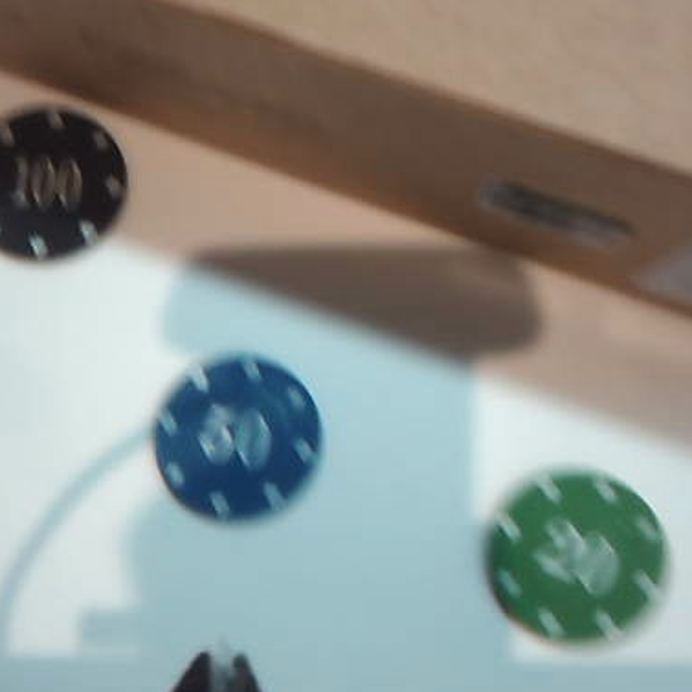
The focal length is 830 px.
the green chip at 575,544 vs the black chip at 44,173 nearest fingers:
The green chip.
Camera frame vertical offset sign from the tool axis for the box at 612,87:
Up.
the box lateral side relative to the gripper:
Right.
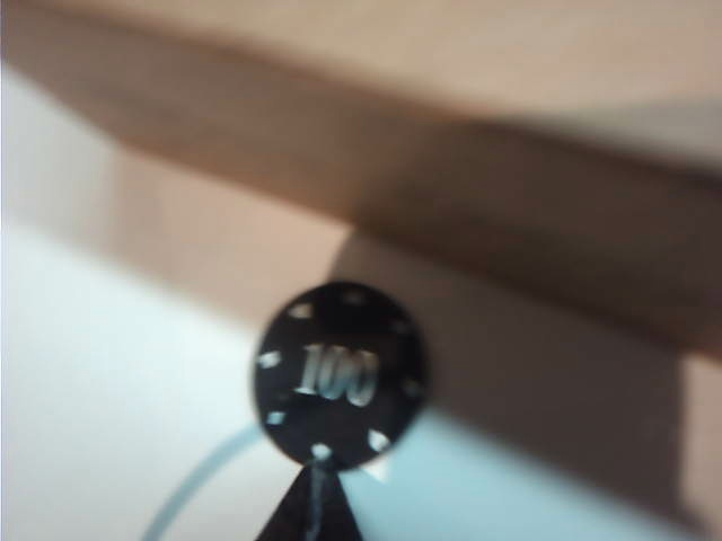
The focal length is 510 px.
Camera frame vertical offset sign from the tool axis for the black chip:
Up.
